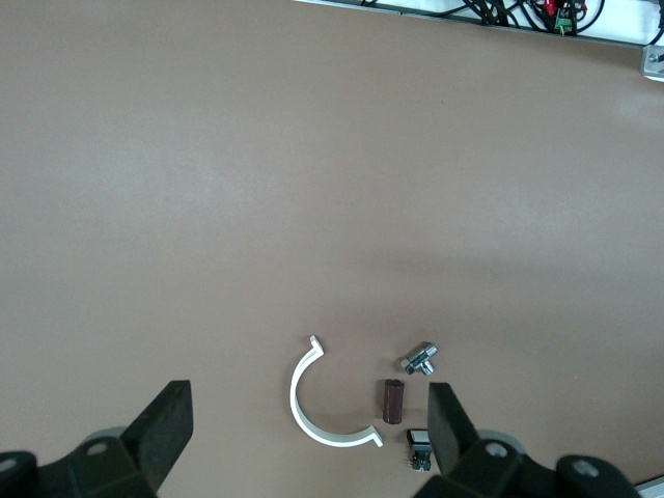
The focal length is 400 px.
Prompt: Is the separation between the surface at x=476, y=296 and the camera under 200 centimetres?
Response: yes

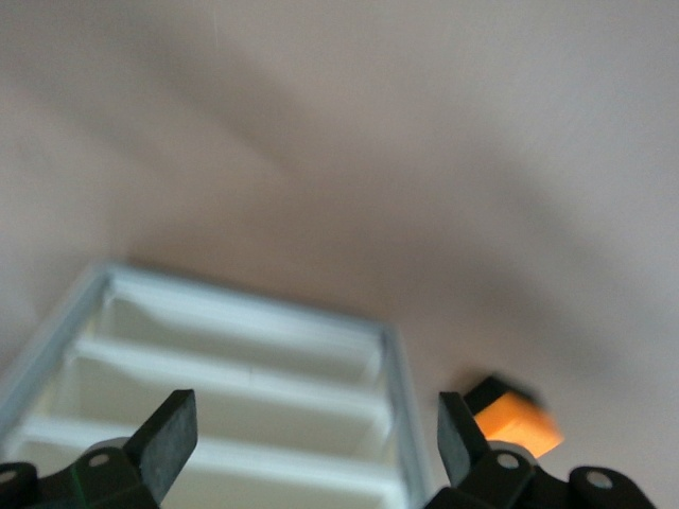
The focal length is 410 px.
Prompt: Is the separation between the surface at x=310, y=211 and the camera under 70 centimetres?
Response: yes

